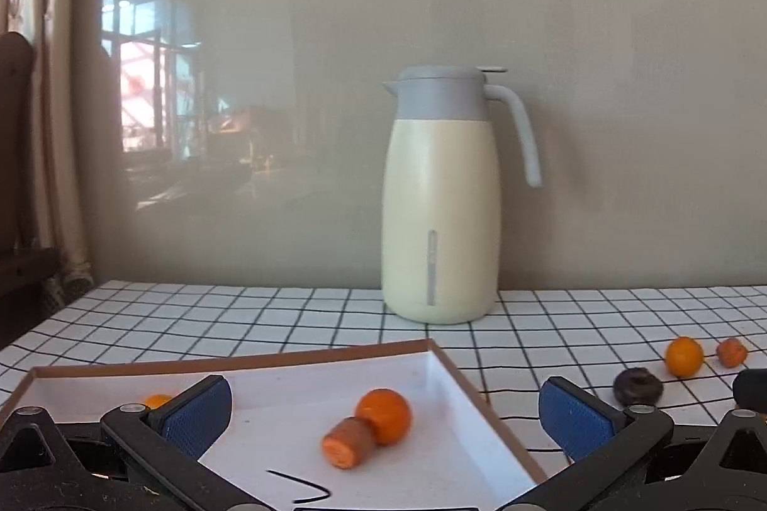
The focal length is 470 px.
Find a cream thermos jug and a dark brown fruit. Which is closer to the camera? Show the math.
Cream thermos jug: at (441, 179), depth ≈ 46.5 cm
Dark brown fruit: at (637, 384), depth ≈ 33.2 cm
Comparison: 33.2 < 46.5
Closer to the camera: dark brown fruit
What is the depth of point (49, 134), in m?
0.562
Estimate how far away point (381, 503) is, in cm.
25.6
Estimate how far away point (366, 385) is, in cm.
36.3
